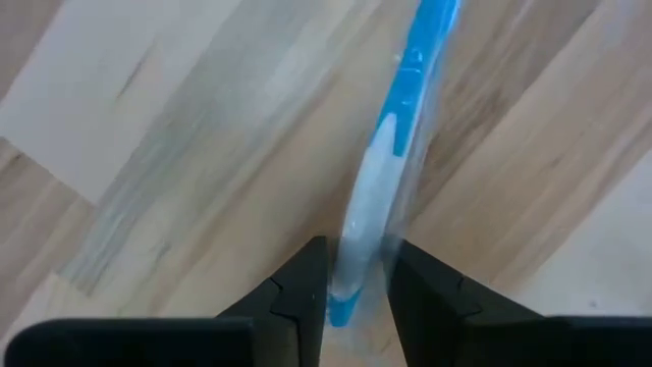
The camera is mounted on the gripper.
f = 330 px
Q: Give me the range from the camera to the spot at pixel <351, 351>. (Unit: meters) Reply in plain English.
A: The estimated depth of the spot at pixel <351, 351> from the camera is 0.115 metres.
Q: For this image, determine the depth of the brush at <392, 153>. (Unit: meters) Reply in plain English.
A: Looking through the camera, the brush at <392, 153> is about 0.101 metres away.
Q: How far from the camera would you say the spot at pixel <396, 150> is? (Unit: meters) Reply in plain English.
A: The distance between the lens and the spot at pixel <396, 150> is 0.101 metres.
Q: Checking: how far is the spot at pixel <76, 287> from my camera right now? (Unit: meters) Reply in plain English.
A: The estimated depth of the spot at pixel <76, 287> from the camera is 0.114 metres.
